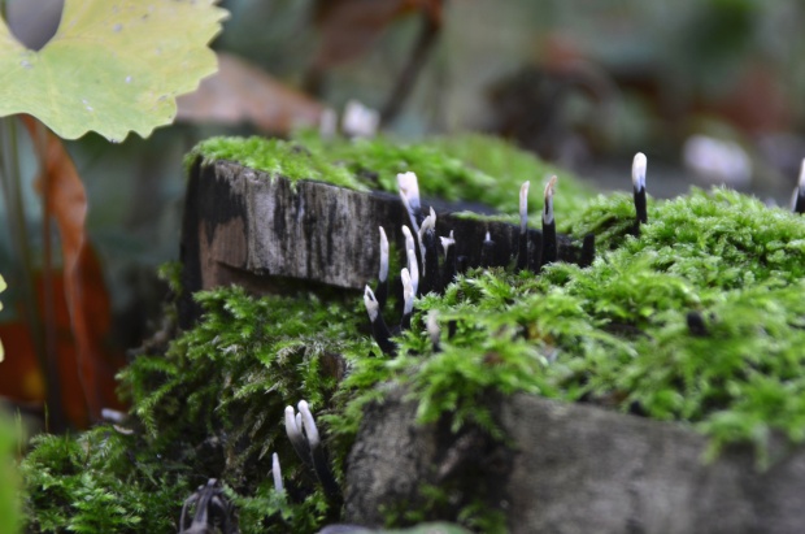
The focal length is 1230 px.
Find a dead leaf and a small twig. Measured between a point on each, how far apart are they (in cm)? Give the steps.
Dead leaf: at (78, 269), depth ≈ 55.0 cm
Small twig: at (412, 68), depth ≈ 79.1 cm
Difference across the image ≈ 19.9 cm
Depth difference = 79.1 - 55.0 = 24.1 cm
Total distance = √(difference across the image² + depth difference²) = √(19.9² + 24.1²) = 31.3 cm
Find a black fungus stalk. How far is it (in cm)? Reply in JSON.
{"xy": [318, 452], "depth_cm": 41.2}
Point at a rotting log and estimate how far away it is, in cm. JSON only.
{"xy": [304, 233], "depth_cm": 48.5}
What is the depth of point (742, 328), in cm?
38.2
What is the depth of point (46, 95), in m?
0.468
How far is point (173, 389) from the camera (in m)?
0.489
